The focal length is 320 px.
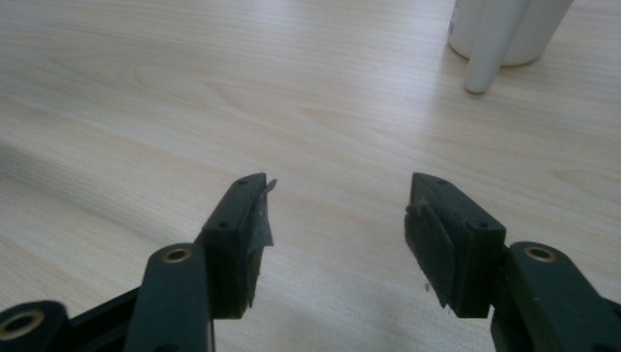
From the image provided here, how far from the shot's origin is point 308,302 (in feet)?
0.453

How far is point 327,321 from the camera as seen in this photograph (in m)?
0.133

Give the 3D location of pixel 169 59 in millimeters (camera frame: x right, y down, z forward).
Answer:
(-123, -101, 277)

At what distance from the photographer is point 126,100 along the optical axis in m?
0.243

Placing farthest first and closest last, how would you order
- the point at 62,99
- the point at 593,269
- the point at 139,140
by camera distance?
the point at 62,99, the point at 139,140, the point at 593,269

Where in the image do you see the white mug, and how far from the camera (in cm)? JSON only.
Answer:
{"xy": [504, 33], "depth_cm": 18.0}

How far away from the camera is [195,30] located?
0.308m

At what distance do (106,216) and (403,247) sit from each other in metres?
0.160

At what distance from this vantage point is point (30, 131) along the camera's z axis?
0.228m

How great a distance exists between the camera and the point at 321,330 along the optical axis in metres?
0.131

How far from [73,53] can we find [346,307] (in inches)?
13.14

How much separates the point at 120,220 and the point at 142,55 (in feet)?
0.592

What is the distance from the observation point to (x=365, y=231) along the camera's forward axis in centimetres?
15.8

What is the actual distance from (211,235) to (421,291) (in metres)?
0.105

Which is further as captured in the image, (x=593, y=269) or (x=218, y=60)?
(x=218, y=60)

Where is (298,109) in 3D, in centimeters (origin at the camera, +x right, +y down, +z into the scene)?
(-0.8, -4.6, 22.1)

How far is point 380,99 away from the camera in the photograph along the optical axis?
0.728 ft

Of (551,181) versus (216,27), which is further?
(216,27)
